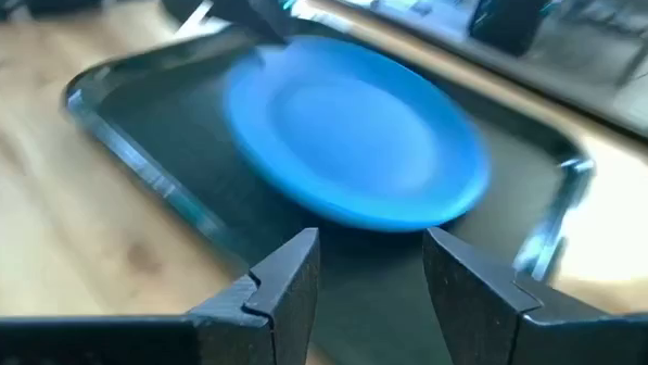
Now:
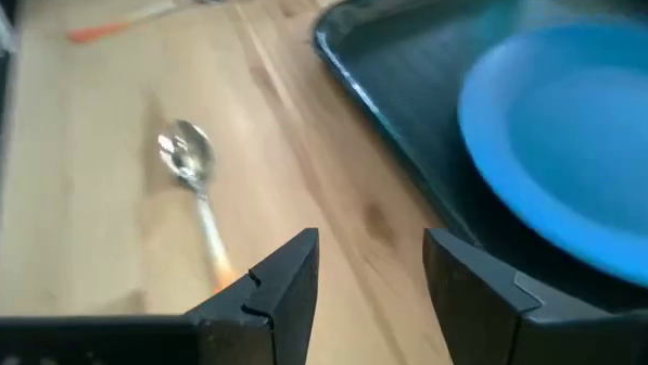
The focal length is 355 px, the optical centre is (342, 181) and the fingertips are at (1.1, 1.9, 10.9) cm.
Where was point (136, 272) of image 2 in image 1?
out of view
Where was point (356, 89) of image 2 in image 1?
[120, 143]
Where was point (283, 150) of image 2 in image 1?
[25, 213]
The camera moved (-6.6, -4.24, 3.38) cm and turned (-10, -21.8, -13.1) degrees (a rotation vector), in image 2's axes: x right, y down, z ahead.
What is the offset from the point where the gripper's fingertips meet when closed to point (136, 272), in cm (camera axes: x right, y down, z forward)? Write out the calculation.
Same point in image 1: out of view, so can't triangulate
Depth by eye ≈ 23.2 cm
Right of the camera ≈ -13.7 cm
Down from the camera ≈ 6.0 cm
Offset = (right, down, depth) - fingertips = (-13.7, 6.0, 23.2) - (1.1, 1.9, 10.9) = (-14.8, 4.1, 12.3) cm
Is that point where the fingertips would close? no
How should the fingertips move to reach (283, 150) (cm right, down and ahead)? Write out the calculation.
Same point in image 1: (25, 213)
Lens distortion: small
With the camera's turn undone = (25, 213) rotated by (10, 21.8, 13.1) degrees = (217, 105)
Parallax in x = 217 - 283 = -66 px
Pixels from centre = 217 - 342 = -125 px
Depth = (focal length * move right - pixels from centre * move ahead) / parallax = (355 * (-6.6) - (-125) * 3.38) / (-66) = (-2343 - (-422.5)) / (-66) = -1920.5 / (-66) = 29.1 cm
Right of the camera = (x - centre x) * depth / focal length = (283 - 342) * 29.1 / 355 = -4.8 cm
Down from the camera = (y - centre y) * depth / focal length = (150 - 181) * 29.1 / 355 = -2.5 cm
Offset = (right, down, depth) - fingertips = (-4.8, -2.5, 29.1) - (1.1, 1.9, 10.9) = (-5.9, -4.4, 18.2) cm
Is that point where the fingertips would close? no
